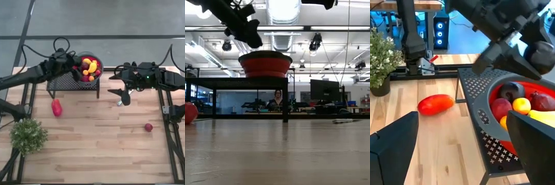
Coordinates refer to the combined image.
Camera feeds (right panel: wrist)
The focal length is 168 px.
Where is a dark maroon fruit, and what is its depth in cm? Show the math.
Location: (542, 55)
Endpoints: (532, 44), (553, 67)
Span in the image = √((553 - 532)² + (67 - 44)²) = 31 px
True span ≈ 5.0 cm
Distance from the camera = focal length · true span / span in the image = 168 · 5.0 / 31 = 27.1 cm
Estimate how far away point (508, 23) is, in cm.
25.7
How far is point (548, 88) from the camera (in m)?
0.37
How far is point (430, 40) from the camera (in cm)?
170.8
